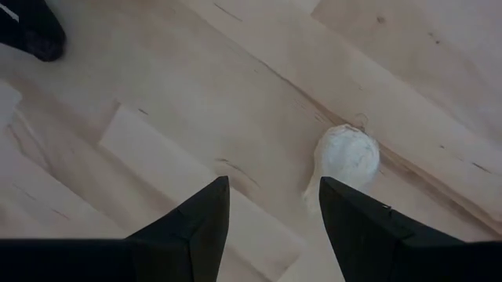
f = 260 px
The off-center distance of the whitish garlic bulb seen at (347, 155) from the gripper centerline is 5.0 cm to the right.
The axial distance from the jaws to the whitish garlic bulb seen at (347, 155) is 5.4 cm.
